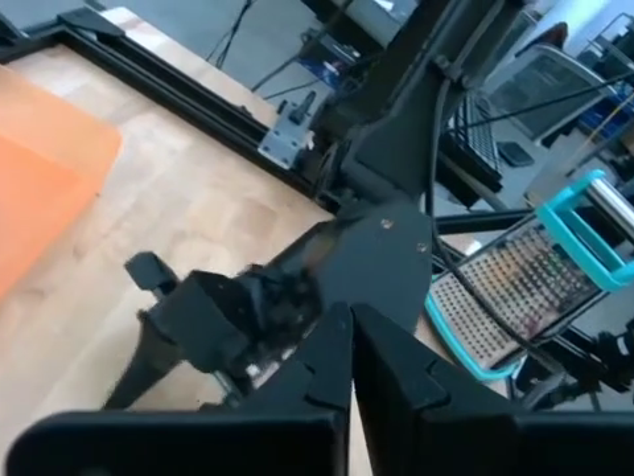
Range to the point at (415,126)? 291 mm.
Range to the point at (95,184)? 393 mm.
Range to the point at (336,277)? 211 mm.
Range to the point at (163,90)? 553 mm.
